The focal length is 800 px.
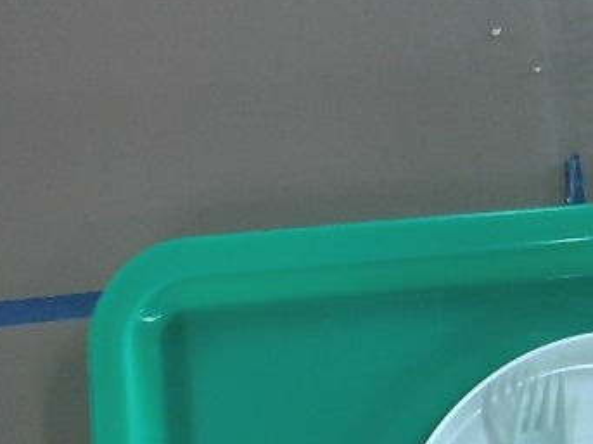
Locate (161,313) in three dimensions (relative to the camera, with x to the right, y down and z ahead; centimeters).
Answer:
(-5.0, 3.4, 29.1)

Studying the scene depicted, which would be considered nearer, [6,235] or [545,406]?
[6,235]

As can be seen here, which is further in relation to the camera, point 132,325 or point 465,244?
point 465,244

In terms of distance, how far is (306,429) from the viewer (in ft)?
1.016

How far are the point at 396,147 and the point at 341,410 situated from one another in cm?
10.8

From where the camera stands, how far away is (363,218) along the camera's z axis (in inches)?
12.96

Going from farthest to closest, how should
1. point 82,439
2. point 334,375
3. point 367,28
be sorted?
1. point 367,28
2. point 334,375
3. point 82,439

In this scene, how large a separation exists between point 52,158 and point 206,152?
0.060 m

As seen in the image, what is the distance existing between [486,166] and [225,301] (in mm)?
122

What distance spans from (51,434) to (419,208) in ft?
0.563

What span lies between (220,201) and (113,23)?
0.082 metres

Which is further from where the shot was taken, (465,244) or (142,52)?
(142,52)

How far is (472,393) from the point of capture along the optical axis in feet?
0.987

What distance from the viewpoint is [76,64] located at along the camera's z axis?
1.030 ft

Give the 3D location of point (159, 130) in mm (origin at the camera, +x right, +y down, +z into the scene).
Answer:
(-54, -36, 317)

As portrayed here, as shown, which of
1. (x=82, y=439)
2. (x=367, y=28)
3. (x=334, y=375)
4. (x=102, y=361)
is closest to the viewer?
(x=102, y=361)

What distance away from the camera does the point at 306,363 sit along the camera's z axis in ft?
1.028

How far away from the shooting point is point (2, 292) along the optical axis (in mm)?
297

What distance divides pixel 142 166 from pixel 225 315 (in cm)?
6.7

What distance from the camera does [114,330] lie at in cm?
27.3

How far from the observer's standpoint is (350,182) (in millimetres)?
330

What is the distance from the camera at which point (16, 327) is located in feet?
0.970

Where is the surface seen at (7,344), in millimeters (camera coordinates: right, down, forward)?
(-110, 46, 294)
